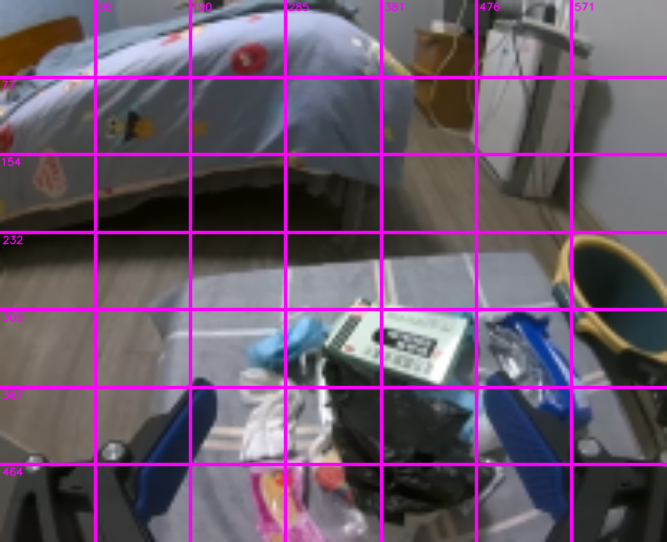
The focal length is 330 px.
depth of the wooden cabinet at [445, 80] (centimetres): 134.5
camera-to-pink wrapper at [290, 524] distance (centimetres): 20.5
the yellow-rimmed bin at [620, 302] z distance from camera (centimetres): 45.0
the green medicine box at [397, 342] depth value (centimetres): 30.1
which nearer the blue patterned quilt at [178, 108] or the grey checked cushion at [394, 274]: grey checked cushion
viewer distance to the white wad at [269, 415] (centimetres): 28.7
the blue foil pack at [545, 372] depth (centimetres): 26.8
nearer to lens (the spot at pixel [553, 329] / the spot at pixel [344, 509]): spot at pixel [344, 509]
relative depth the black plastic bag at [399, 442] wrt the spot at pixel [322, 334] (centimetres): -15.8
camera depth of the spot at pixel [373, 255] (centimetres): 80.6
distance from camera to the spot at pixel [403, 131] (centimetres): 65.2
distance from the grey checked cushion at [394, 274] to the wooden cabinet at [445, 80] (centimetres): 137.3
